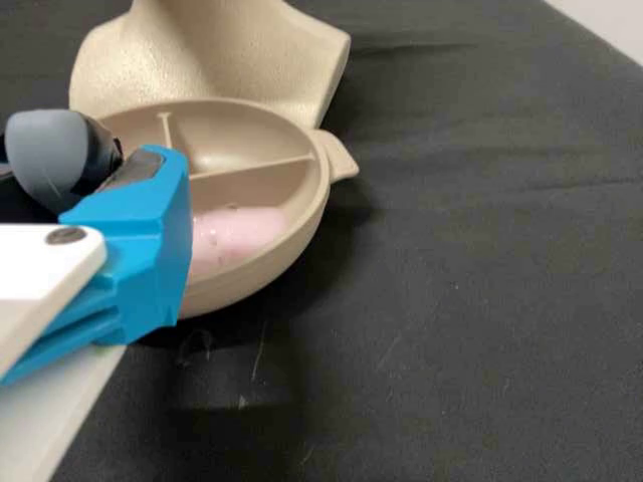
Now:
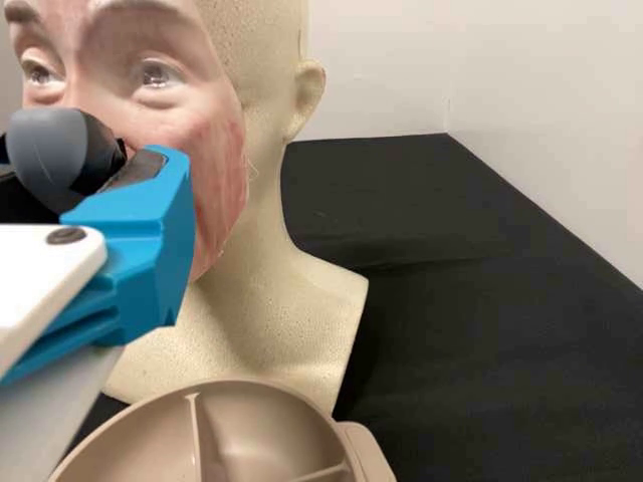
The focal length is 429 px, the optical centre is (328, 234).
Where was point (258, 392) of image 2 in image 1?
[231, 112]
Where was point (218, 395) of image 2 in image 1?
[191, 116]
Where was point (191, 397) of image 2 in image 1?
[163, 115]
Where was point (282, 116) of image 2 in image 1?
out of view
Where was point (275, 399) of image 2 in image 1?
[248, 117]
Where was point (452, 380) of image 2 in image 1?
[428, 132]
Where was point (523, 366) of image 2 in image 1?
[501, 122]
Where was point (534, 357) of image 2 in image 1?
[514, 116]
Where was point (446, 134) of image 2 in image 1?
out of view
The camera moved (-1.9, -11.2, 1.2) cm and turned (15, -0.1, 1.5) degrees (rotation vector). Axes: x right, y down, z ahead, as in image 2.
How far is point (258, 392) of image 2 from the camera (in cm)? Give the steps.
Match in image 1: (231, 112)
Lens distortion: small
Corrected for the turn = (231, 112) rotated by (-15, 0.1, -1.5) degrees = (234, 230)
Shift in y = 230 - 392 = -162 px
Pixels from centre = 230 - 234 = -4 px
Depth = (focal length · move down - pixels from centre · move ahead) / shift = (429 · (-11.2) - (-4) · 1.2) / (-162) = (-4804.8 - (-4.8)) / (-162) = -4800 / (-162) = 29.6 cm
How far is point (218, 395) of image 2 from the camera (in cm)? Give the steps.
Match in image 1: (191, 116)
Lens distortion: small
Corrected for the turn = (191, 116) rotated by (-15, 0.1, -1.5) degrees = (195, 235)
Shift in y = 235 - 395 = -160 px
Pixels from centre = 235 - 234 = 1 px
Depth = (focal length · move down - pixels from centre · move ahead) / shift = (429 · (-11.2) - 1 · 1.2) / (-160) = (-4804.8 - 1.2) / (-160) = -4806 / (-160) = 30.0 cm
